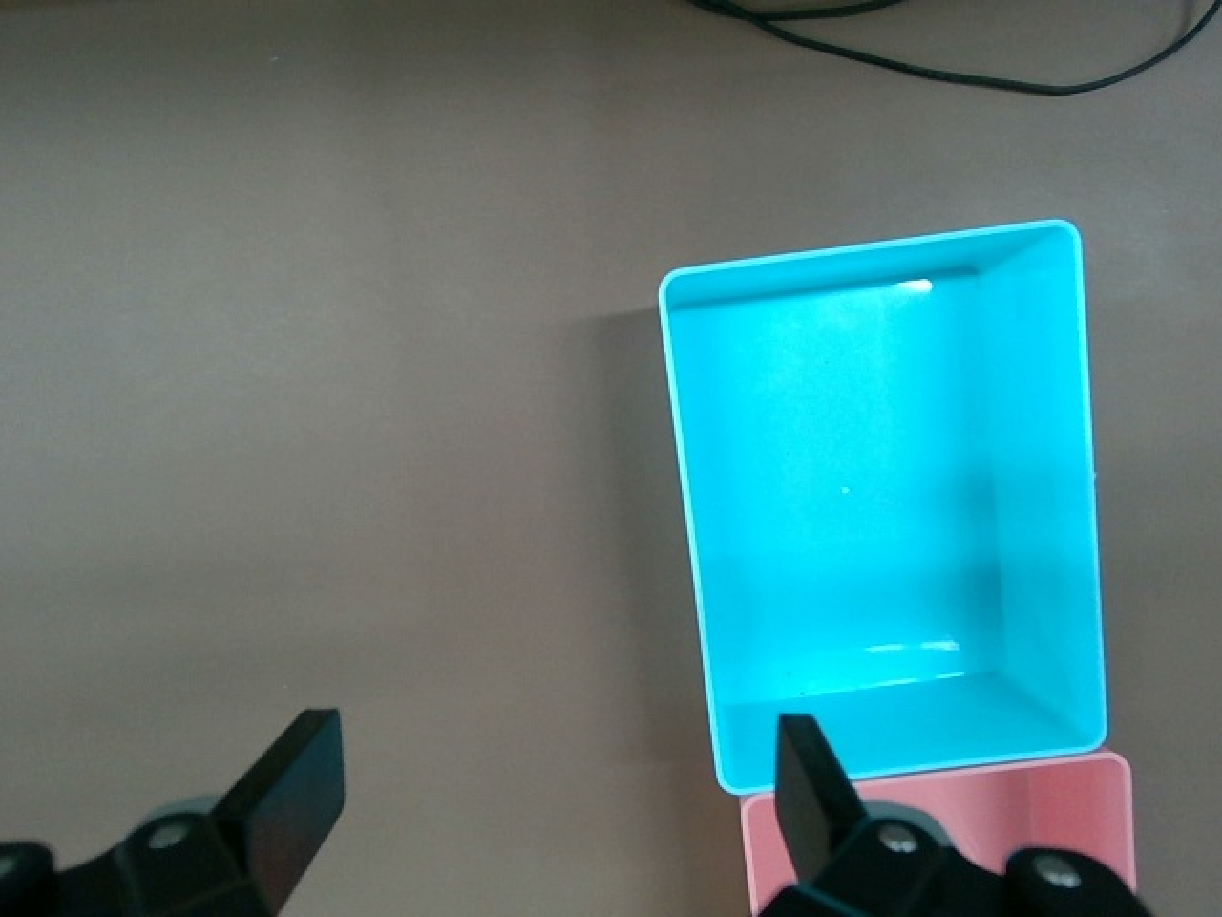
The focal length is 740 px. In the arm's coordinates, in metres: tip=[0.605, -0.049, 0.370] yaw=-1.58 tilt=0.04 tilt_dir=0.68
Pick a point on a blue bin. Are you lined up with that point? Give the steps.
Blue bin: pixel (881, 400)
Going straight down, the gripper lands at: (608, 499)
Error right in the picture ≈ 0.195 m
Error up in the picture ≈ 0.069 m
Picture right, in the arm's axes = (cos(yaw), sin(yaw)) = (cos(-1.58), sin(-1.58)) = (-0.009, -1.000)
Picture up, in the arm's axes = (-sin(yaw), cos(yaw)) = (1.000, -0.009)
Move = error right × picture right + error up × picture up = 0.195 × (-0.009, -1.000) + 0.069 × (1.000, -0.009) = (0.067, -0.196) m
Goal = tip + move = (0.605, -0.049) + (0.067, -0.196) = (0.672, -0.245) m
Length of the move = √(0.067² + (-0.196)²) = 0.207 m
Lined up (within 0.02 m)? 0.207 ≥ 0.02, so no
